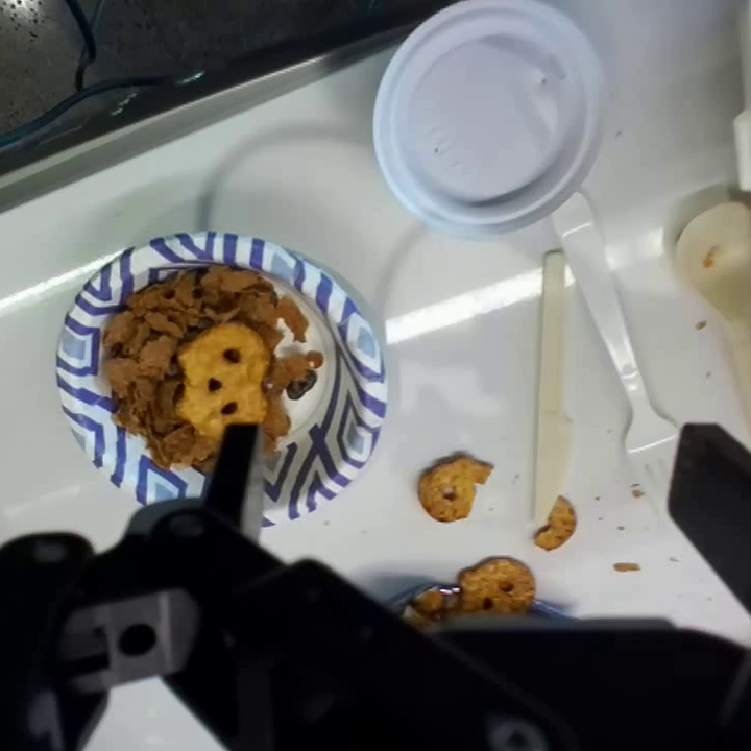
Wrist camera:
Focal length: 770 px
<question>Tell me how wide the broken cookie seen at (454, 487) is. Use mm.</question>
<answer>I'd put it at 31 millimetres.</answer>
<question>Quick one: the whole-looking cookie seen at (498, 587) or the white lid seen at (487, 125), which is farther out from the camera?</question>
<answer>The whole-looking cookie is more distant.</answer>
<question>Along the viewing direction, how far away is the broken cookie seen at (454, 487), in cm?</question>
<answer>That's 39.7 centimetres.</answer>
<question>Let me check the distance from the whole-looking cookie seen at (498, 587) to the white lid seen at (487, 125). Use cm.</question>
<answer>That's roughly 24.6 centimetres.</answer>
